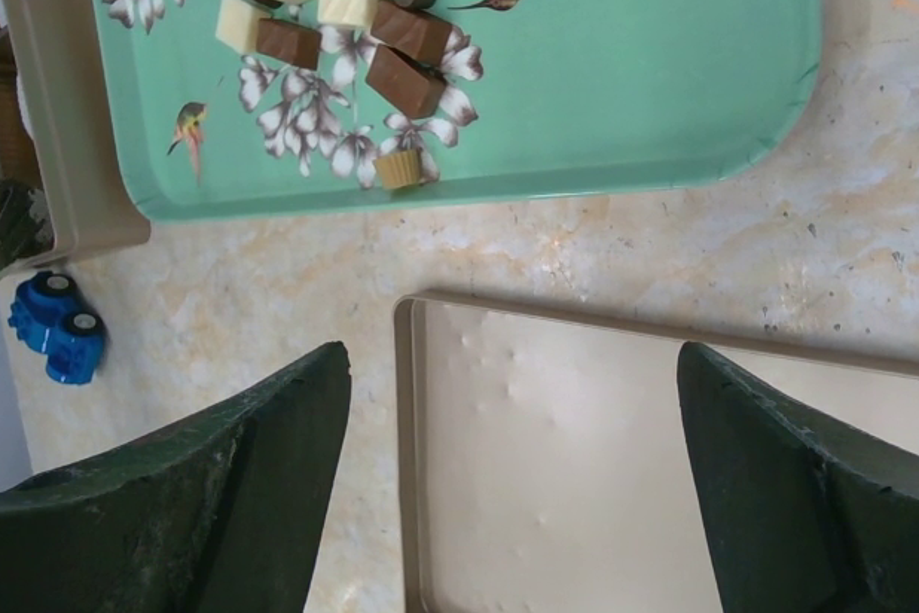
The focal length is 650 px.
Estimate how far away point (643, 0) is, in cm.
25.1
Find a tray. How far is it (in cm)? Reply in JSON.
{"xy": [634, 82], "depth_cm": 25.8}
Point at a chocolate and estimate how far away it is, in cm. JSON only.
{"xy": [406, 82], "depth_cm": 29.8}
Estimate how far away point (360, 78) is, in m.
0.332
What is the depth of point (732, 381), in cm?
11.4
